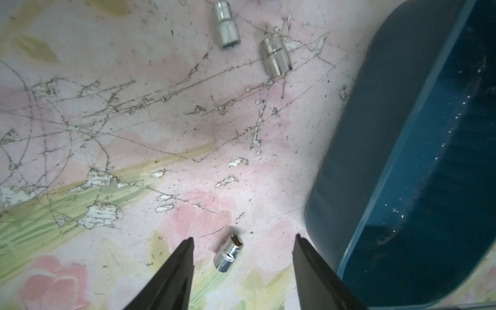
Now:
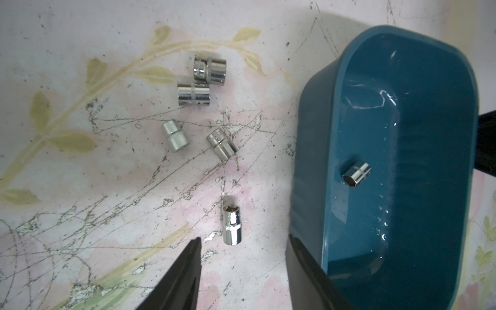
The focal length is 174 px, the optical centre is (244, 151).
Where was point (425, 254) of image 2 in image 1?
[445, 239]
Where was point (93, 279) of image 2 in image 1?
[110, 169]
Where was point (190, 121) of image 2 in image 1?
[244, 16]
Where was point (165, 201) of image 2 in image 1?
[197, 108]
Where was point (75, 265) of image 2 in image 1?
[93, 149]
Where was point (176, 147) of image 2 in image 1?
[225, 40]
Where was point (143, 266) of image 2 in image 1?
[163, 171]
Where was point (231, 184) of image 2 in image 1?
[270, 112]
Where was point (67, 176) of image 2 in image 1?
[92, 41]
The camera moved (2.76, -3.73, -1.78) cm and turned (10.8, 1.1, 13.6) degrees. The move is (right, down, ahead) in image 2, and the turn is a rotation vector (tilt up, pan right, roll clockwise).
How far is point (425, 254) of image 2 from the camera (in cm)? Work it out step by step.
In image 1: (445, 239)
Lens distortion: small, but non-square pixels can throw off triangulation
Depth by eye ≈ 19.0 cm
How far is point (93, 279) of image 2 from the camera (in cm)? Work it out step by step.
In image 1: (110, 169)
Lens distortion: small, but non-square pixels can throw off triangulation
Depth by eye ≈ 14.1 cm
